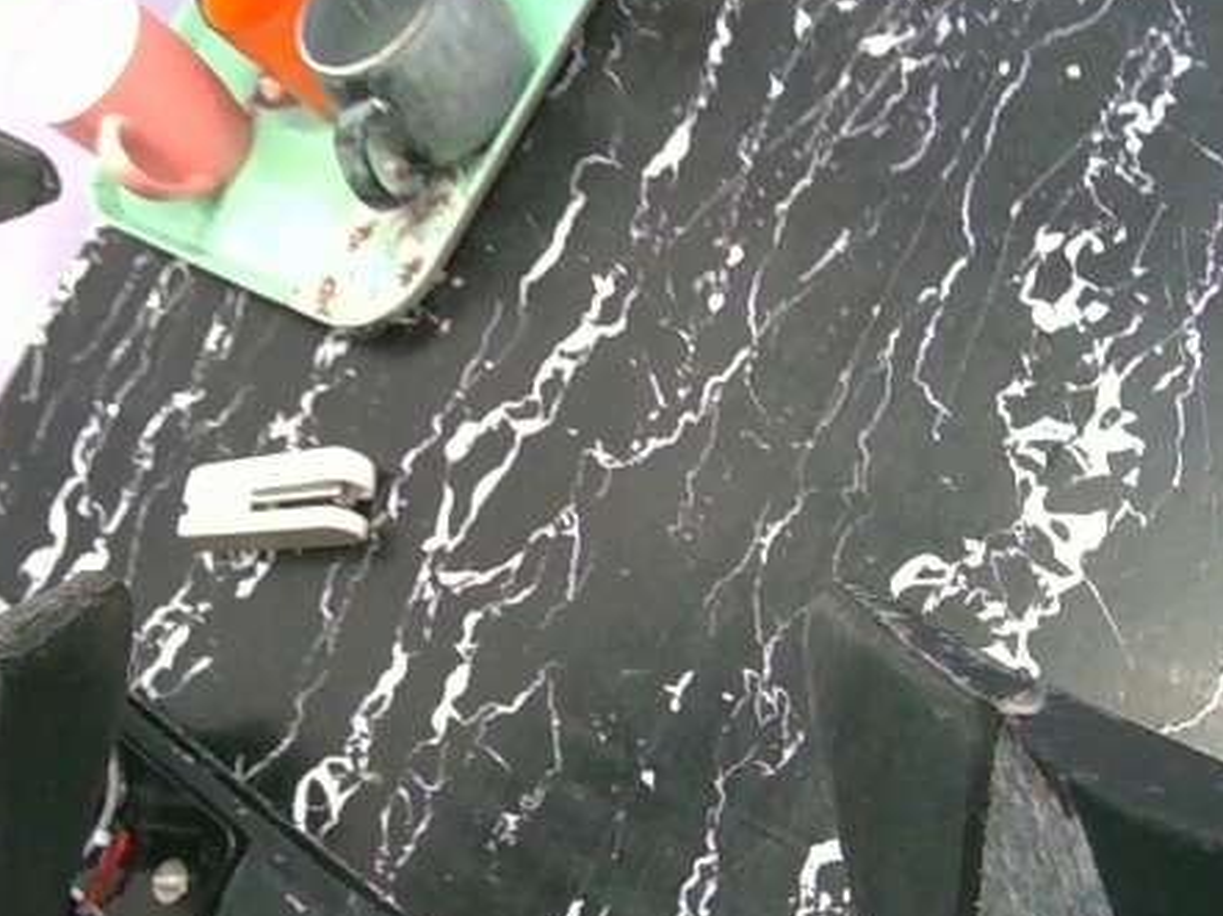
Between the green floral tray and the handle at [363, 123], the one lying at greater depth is the green floral tray.
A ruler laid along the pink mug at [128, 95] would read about 12 centimetres.
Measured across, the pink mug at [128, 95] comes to 8 centimetres.
